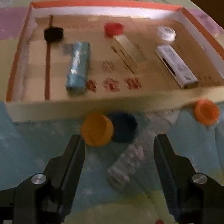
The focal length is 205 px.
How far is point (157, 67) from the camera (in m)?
0.275
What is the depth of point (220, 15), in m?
0.774
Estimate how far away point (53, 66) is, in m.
0.246
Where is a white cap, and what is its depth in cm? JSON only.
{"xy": [166, 34], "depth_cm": 31.9}
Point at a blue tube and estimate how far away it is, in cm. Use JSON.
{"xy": [78, 67], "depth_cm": 23.4}
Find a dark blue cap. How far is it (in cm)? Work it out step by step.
Location: (123, 126)
Endpoints: (113, 129), (137, 124)
Size in pixels = sqrt((137 - 113)^2 + (129 - 124)^2) = 25 px
Actual size: about 2.4 cm
Distance = focal length * actual size / size in pixels = 205 * 2.4 / 25 = 19.7 cm
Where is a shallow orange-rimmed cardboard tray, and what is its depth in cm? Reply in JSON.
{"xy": [123, 102], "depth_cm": 19.6}
